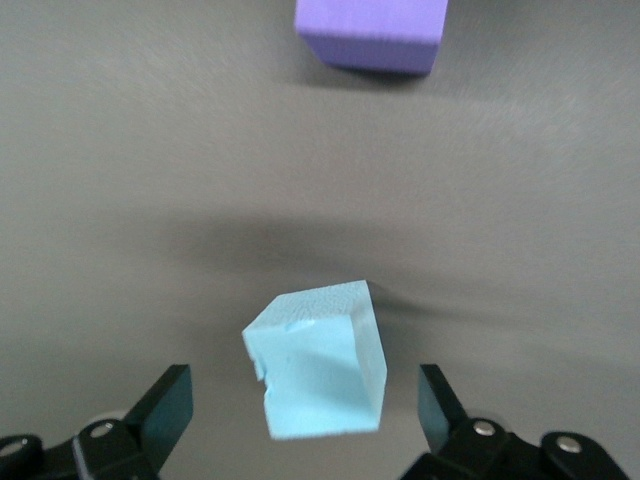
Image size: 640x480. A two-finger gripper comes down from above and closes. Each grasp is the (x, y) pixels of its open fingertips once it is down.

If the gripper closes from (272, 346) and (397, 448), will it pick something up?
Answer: No

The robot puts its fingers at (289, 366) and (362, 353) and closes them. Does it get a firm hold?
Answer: No

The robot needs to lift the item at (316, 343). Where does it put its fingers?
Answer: [[247, 313], [395, 395]]

